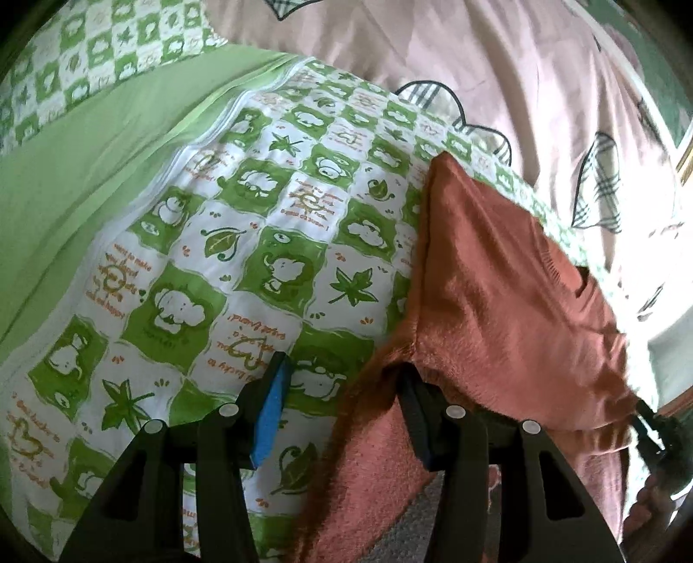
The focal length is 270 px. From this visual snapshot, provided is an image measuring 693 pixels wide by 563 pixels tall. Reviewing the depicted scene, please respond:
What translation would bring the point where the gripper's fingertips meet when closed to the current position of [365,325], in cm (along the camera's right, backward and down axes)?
(1.3, -1.4, -1.6)

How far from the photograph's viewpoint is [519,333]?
6.49 inches

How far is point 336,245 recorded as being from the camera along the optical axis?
0.16m

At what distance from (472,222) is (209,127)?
226 mm

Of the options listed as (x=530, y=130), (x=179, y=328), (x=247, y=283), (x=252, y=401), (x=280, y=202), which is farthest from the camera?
(x=530, y=130)

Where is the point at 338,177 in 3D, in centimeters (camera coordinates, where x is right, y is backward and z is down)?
(-0.2, -18.7, -8.4)

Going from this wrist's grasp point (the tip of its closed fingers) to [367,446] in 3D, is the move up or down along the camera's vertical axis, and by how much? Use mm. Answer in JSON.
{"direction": "down", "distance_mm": 33}

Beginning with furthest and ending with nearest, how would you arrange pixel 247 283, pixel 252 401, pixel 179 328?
pixel 247 283 → pixel 179 328 → pixel 252 401

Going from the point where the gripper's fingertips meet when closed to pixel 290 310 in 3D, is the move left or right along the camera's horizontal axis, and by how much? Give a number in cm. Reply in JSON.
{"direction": "left", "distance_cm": 2.5}

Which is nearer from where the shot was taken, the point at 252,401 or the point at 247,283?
the point at 252,401

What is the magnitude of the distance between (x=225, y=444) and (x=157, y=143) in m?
0.21

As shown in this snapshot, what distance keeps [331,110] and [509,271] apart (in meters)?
0.23

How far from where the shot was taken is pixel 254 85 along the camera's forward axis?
0.20 meters

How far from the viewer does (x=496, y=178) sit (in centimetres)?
28.6

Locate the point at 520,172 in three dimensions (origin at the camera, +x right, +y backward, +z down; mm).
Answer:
(291, -330, -191)

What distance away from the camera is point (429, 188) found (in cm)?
21.1

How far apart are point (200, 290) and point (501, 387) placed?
180 mm

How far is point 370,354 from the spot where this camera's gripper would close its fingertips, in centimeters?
1.8

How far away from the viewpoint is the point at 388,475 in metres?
0.10

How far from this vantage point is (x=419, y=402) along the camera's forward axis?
0.08 m

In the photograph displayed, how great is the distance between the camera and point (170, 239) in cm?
12.4

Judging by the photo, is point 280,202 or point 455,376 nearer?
point 455,376

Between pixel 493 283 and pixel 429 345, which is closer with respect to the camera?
pixel 429 345

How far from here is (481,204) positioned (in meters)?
0.21

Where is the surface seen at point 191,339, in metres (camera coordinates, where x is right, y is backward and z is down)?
(-0.068, -0.107, 0.022)

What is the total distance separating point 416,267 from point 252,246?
0.329ft

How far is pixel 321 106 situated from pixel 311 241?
17.3 cm
